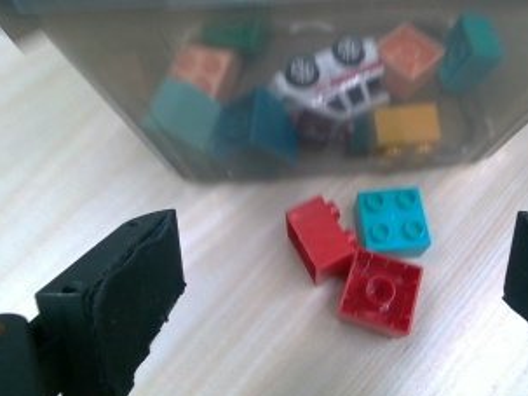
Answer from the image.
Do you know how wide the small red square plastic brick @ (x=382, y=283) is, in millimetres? 32 mm
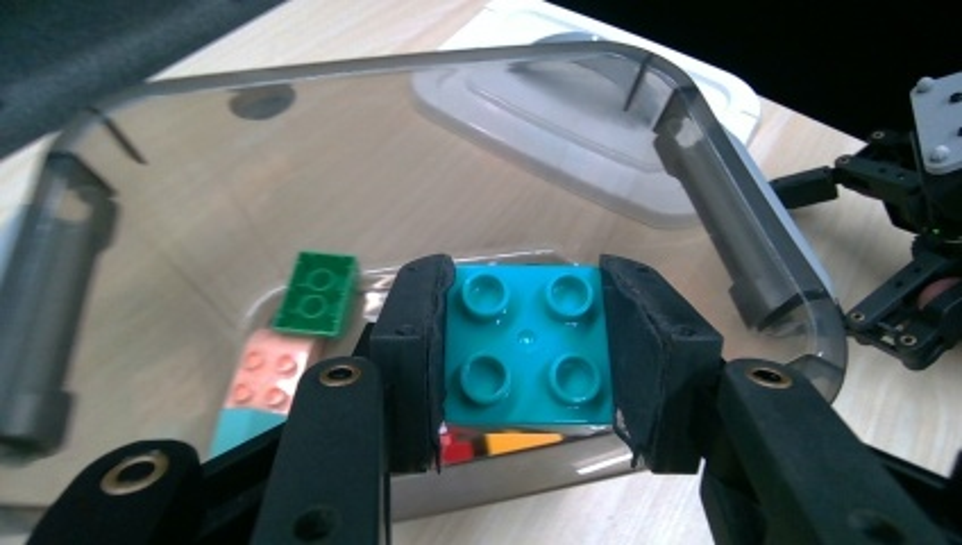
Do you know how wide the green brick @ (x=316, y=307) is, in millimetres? 34 mm
